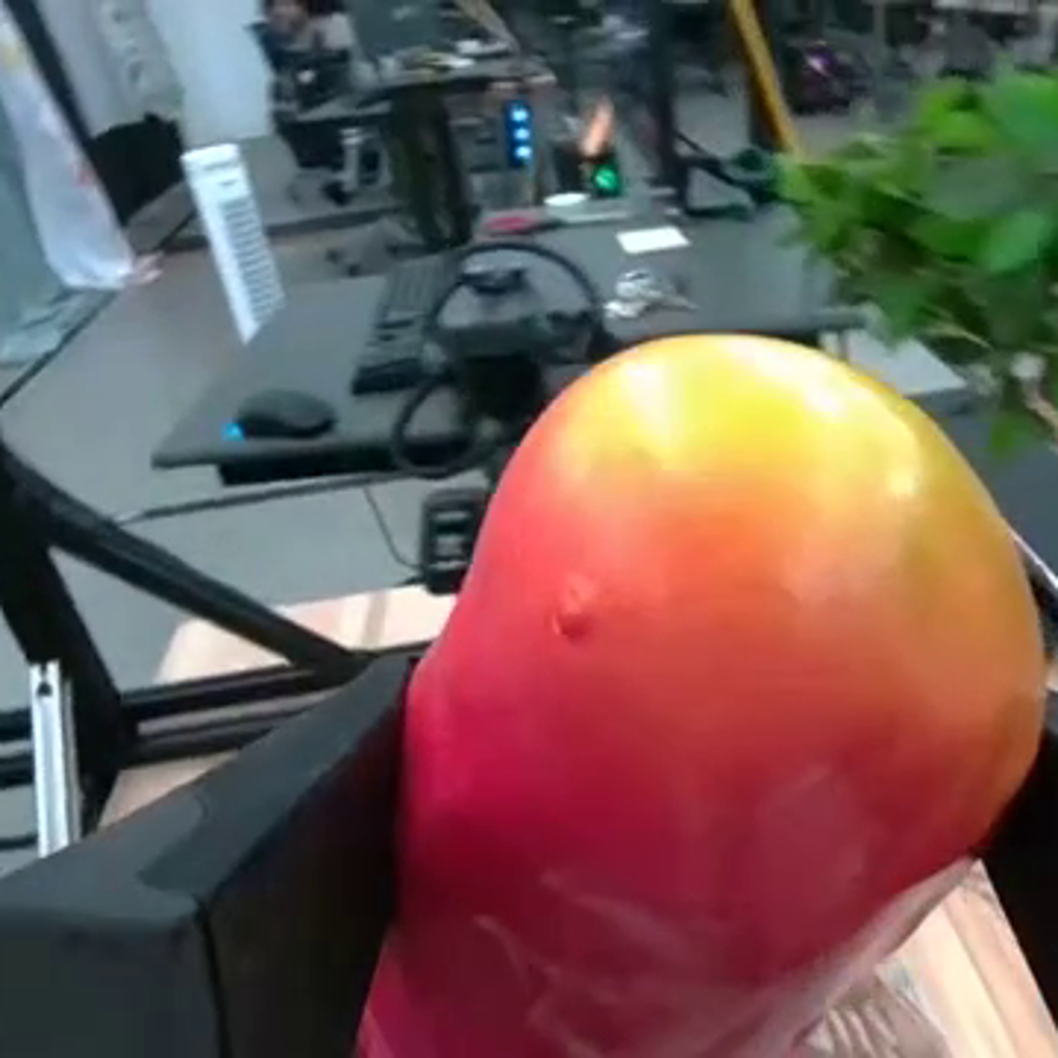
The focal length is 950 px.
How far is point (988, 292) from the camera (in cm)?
44.0
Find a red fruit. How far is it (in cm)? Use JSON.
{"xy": [727, 686], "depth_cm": 7.6}
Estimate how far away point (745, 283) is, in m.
1.065
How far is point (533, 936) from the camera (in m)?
0.086
